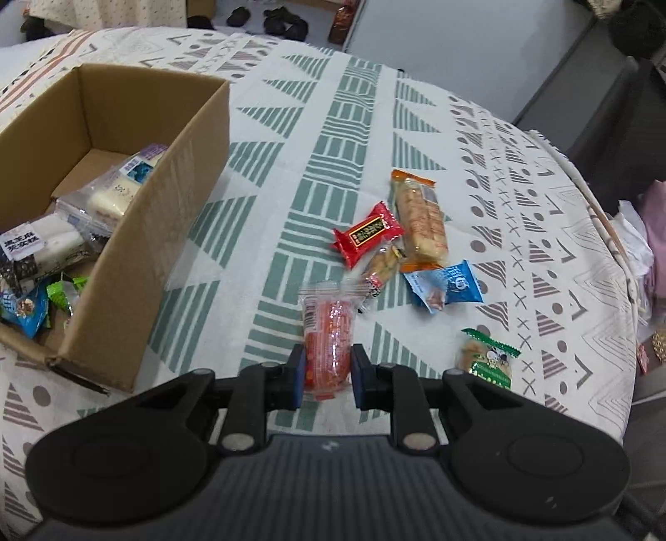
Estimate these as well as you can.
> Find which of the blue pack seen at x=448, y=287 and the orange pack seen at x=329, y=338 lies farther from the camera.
The blue pack.
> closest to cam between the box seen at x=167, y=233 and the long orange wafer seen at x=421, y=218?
The box.
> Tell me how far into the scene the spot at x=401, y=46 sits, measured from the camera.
Roughly 1.099 meters.
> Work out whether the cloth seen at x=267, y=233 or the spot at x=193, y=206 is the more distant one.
The cloth seen at x=267, y=233.
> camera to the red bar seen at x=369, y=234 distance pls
Roughly 0.242 meters.
